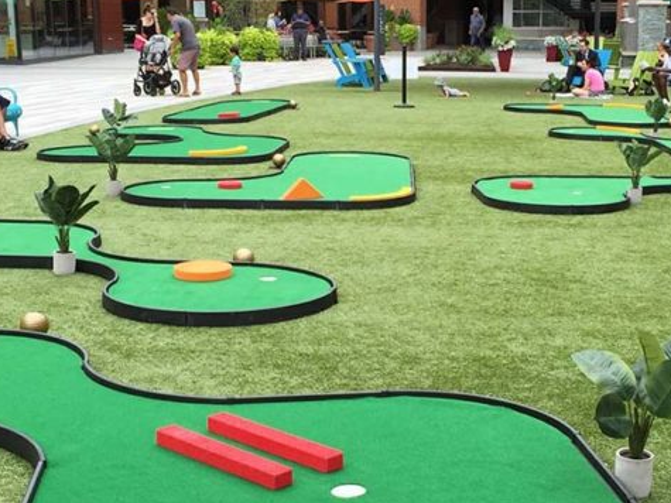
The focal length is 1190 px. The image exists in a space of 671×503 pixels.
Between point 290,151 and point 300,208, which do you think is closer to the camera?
point 300,208

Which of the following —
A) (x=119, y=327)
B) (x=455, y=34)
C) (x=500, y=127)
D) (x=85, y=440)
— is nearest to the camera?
(x=85, y=440)

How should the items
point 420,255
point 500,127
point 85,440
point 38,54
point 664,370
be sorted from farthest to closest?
1. point 38,54
2. point 500,127
3. point 420,255
4. point 85,440
5. point 664,370

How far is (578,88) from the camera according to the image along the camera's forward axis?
20.9m

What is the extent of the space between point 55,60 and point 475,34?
12.5 meters

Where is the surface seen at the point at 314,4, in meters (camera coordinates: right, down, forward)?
(-0.76, -9.24, 45.17)

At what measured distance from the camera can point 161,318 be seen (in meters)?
6.24

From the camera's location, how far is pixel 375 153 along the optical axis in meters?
12.7

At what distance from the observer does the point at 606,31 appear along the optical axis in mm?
42213

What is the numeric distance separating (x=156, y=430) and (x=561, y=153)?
9.41m

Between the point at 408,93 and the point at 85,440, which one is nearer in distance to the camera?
the point at 85,440

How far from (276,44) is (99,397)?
30236 millimetres

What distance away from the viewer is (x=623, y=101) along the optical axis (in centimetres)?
1942

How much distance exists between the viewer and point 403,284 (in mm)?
7020

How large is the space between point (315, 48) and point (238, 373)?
111 ft

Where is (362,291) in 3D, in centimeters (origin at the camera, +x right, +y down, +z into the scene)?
(16, 23, 687)

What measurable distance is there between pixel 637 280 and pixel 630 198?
2632mm

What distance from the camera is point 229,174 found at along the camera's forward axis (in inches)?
455

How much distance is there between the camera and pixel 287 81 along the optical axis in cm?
2536

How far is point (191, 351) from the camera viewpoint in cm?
575

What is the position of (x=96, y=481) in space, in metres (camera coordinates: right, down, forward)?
(-0.80, 0.77, 4.08)

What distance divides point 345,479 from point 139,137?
10515 millimetres

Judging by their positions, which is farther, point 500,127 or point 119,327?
point 500,127
